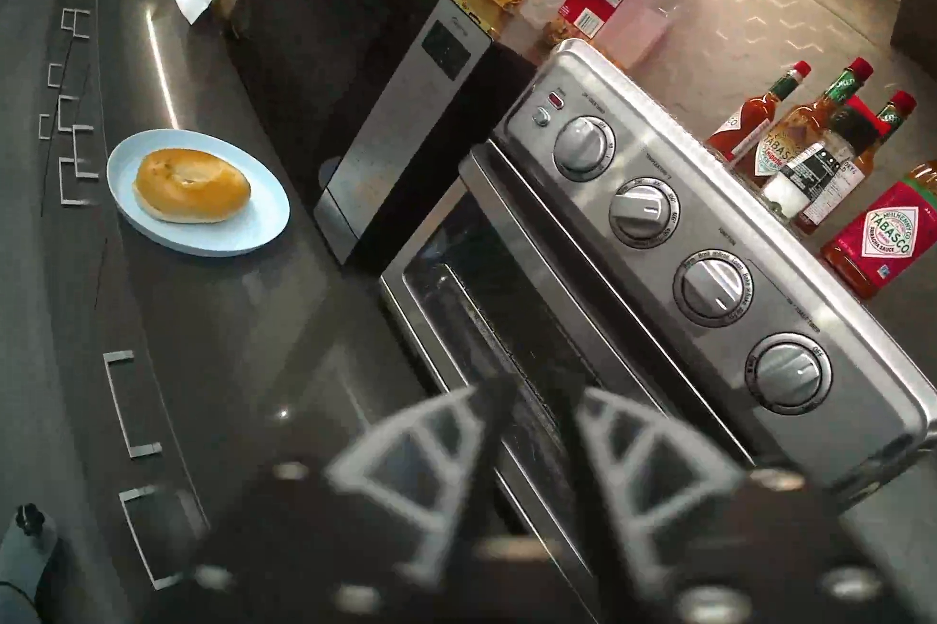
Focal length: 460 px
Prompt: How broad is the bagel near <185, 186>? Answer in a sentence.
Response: The breadth of the bagel near <185, 186> is about 10.9 cm.

